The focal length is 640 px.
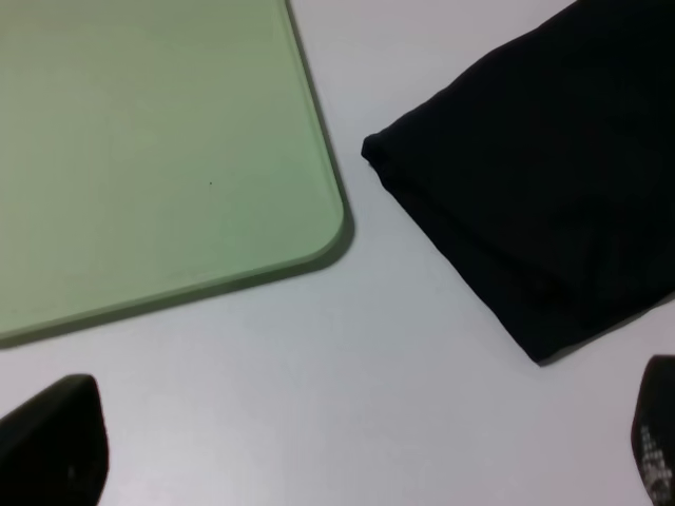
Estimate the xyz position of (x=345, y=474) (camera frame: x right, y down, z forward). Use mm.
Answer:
(4, 121, 346)

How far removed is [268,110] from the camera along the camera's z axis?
1.586 ft

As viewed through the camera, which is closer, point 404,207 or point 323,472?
point 323,472

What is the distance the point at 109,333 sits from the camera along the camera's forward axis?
0.403 metres

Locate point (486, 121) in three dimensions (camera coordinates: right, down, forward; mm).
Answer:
(100, -86, 429)

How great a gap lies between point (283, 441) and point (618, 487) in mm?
176

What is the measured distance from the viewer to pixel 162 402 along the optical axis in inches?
14.81

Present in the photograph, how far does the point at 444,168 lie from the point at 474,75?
0.080m

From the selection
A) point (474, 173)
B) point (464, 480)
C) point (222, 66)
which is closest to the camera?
point (464, 480)

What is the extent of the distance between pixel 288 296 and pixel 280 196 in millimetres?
76

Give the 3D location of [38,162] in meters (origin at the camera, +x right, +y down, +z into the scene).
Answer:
(-0.220, -0.064, 0.477)

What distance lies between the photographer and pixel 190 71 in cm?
51.2

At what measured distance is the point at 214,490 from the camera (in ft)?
1.141

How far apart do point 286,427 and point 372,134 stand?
208mm

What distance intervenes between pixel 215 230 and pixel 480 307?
180 mm

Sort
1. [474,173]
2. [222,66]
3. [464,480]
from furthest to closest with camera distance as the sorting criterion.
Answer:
[222,66] > [474,173] > [464,480]

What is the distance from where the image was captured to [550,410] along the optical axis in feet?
1.160

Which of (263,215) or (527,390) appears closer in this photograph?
(527,390)

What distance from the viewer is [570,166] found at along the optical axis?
418mm

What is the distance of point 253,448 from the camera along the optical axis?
35.7 cm

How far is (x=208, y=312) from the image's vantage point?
1.325ft

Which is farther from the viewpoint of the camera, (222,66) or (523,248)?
(222,66)

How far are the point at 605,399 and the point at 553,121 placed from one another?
18.3cm
